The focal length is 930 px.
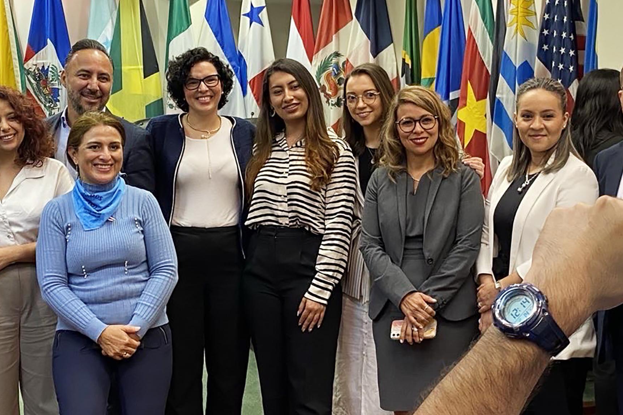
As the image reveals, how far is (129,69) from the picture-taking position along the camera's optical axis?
6586 millimetres

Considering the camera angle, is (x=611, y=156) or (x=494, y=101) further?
(x=494, y=101)

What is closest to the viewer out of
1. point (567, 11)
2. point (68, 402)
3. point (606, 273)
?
point (606, 273)

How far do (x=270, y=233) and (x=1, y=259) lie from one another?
3.04 ft

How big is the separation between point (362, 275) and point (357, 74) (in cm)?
76

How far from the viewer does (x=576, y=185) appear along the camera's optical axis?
315 cm

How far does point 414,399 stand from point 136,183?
1.28 meters

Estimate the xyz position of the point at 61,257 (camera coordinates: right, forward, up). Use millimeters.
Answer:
(-815, 3017, -164)

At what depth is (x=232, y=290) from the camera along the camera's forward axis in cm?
345

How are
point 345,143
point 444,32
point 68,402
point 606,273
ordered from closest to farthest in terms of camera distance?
1. point 606,273
2. point 68,402
3. point 345,143
4. point 444,32

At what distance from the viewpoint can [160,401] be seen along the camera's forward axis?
306 centimetres

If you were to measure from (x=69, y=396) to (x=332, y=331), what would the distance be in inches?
38.3

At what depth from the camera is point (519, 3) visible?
5.37 m

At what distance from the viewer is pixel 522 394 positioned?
0.78m

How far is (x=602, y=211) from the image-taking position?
78 centimetres

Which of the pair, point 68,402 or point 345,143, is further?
point 345,143

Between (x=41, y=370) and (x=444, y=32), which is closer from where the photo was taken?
(x=41, y=370)

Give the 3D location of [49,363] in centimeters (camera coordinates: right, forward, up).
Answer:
(-91, 322, -54)

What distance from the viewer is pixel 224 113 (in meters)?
6.78

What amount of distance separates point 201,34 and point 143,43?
1.37 feet

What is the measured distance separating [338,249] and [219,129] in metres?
0.66

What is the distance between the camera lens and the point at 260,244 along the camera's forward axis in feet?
11.0

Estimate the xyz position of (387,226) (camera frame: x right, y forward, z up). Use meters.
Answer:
(0.26, 3.23, -0.06)
